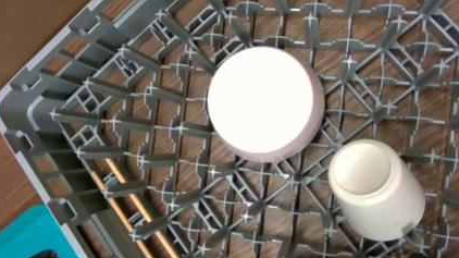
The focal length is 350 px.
(1) With the gripper opened to 2.6 centimeters, will the cup located at (374, 184) fit between the fingers?
Solution: No.
(2) From the camera, how far is the cup located at (374, 184)? In cm, please.
Solution: 27.1 centimeters.
